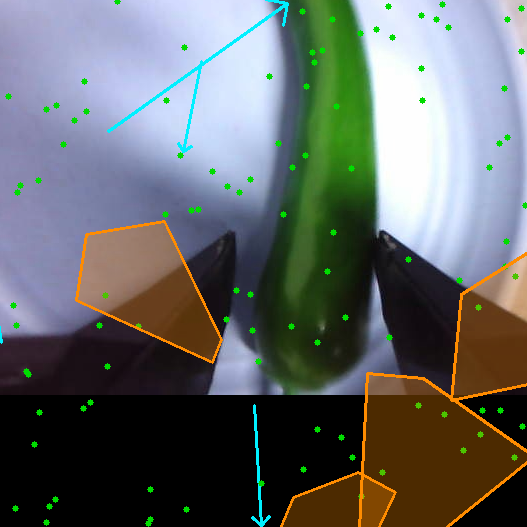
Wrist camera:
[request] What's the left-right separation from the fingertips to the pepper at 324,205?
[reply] 0.2 inches right
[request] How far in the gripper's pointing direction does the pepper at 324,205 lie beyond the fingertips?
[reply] 0.6 inches
